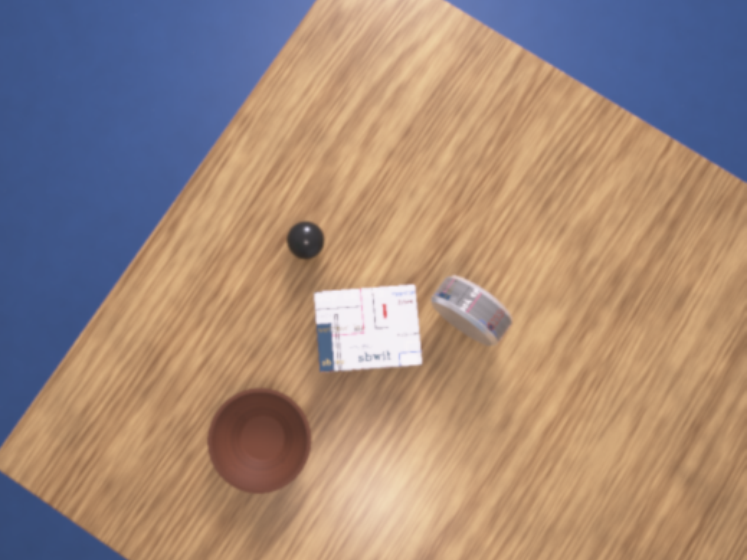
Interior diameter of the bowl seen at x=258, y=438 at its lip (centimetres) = 10.1
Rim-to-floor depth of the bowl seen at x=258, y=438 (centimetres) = 2.8
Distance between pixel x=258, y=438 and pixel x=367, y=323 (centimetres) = 17.6
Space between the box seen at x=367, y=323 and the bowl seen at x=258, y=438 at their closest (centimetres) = 4.1
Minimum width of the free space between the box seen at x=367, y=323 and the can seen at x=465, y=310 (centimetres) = 1.6
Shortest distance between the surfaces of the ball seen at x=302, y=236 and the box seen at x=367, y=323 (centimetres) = 4.1
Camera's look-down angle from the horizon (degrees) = 80
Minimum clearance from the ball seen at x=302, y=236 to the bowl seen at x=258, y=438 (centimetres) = 14.7
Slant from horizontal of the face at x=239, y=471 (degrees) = 46
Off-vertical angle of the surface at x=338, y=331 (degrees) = 90
